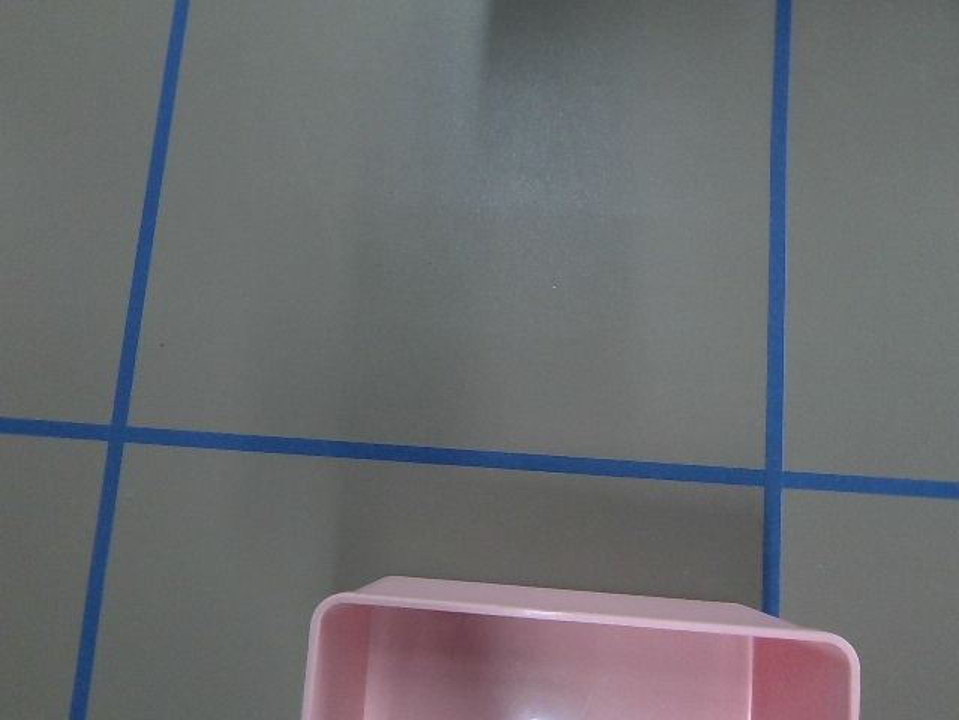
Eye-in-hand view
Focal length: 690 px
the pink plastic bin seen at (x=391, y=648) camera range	40.9 cm
